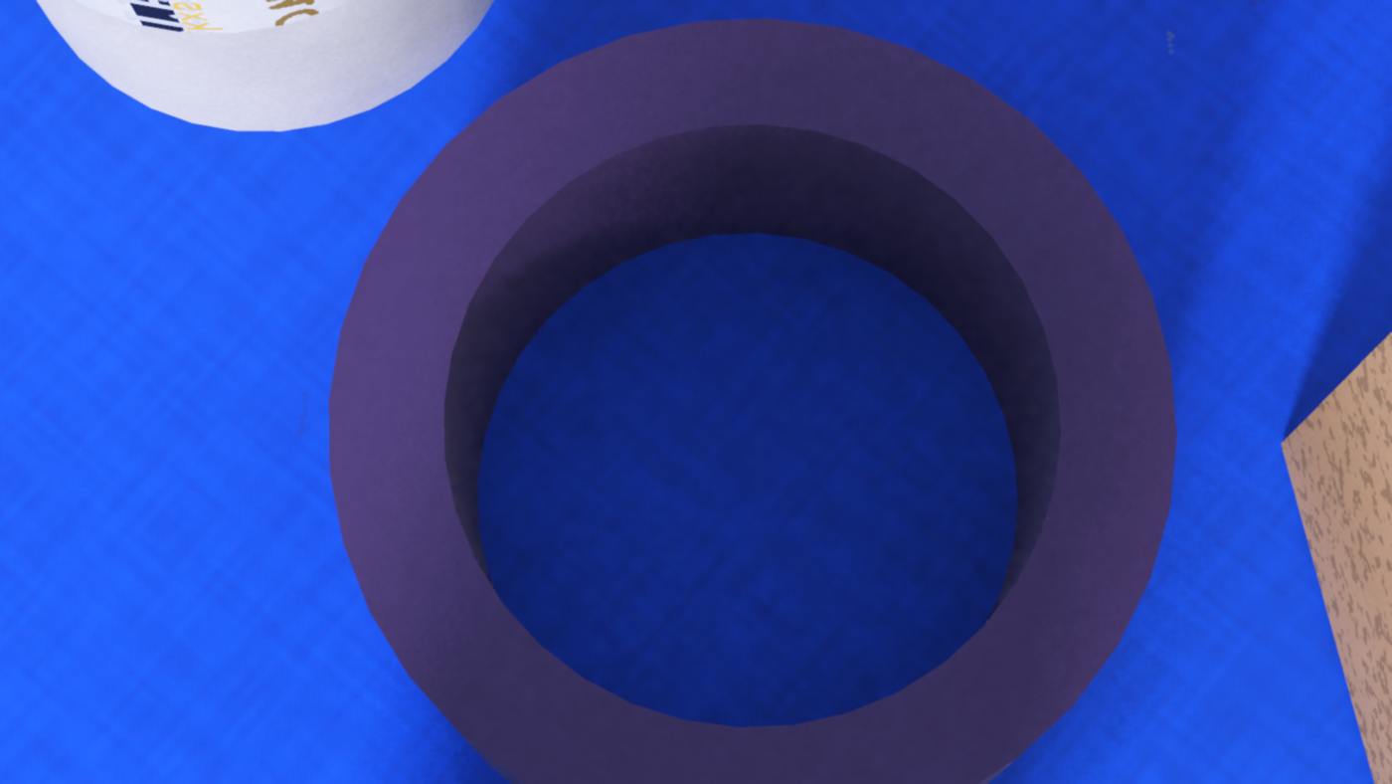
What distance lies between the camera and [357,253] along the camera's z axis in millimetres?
383

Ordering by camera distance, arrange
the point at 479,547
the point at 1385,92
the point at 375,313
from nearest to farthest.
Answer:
the point at 375,313 → the point at 479,547 → the point at 1385,92

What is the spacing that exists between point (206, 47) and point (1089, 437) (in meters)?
0.127

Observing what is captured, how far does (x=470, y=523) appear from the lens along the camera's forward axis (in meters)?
0.354

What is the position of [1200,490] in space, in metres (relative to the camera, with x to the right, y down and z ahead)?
(0.071, 0.014, 0.374)

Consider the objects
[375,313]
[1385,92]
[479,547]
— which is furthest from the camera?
[1385,92]

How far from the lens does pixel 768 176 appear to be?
1.170ft

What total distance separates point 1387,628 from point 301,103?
6.50 inches

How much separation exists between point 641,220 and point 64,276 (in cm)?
8.5

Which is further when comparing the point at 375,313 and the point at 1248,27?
the point at 1248,27

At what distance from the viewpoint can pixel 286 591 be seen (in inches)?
14.63

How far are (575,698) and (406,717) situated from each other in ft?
0.179

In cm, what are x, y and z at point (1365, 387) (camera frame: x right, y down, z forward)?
(8.3, -0.1, 32.8)

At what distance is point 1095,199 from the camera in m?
0.334

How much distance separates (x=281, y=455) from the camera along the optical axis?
37.6 centimetres

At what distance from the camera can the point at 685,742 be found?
319 millimetres

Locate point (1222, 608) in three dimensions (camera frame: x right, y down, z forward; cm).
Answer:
(7.3, 3.0, 37.0)

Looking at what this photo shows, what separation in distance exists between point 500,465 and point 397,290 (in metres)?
0.050

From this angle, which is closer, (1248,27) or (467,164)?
(467,164)

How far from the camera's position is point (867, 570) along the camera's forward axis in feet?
1.219

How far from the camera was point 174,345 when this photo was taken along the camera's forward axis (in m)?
0.380

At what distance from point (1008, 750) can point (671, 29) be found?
3.94 inches
